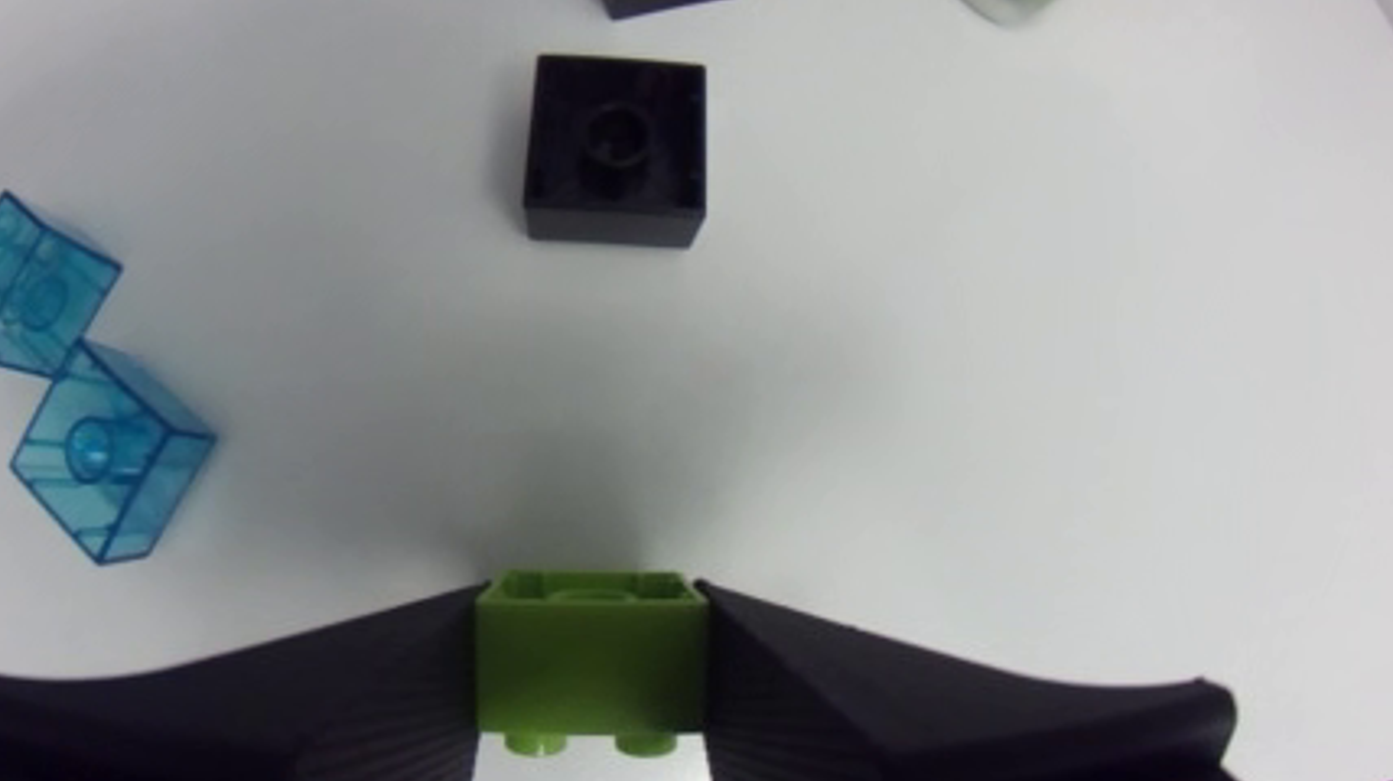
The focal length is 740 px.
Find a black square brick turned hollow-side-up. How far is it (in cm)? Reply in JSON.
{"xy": [613, 174], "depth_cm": 12.6}
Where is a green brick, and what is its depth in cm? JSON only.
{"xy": [584, 636], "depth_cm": 9.3}
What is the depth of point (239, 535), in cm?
13.6
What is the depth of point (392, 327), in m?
0.142
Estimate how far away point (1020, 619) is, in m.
0.140
